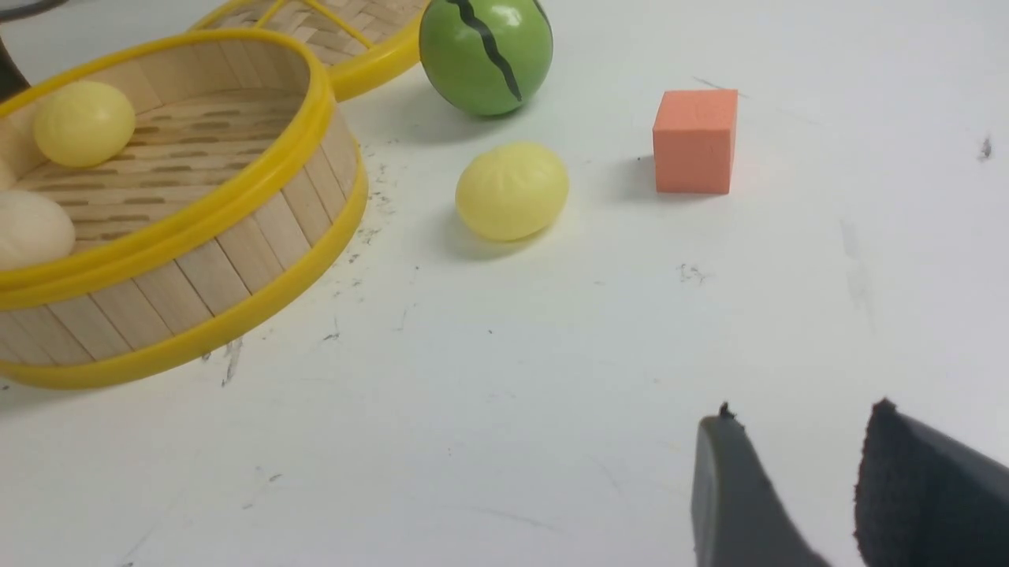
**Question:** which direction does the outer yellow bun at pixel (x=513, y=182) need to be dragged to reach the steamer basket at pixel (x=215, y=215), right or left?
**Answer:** left

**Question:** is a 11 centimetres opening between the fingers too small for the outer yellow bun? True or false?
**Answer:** false

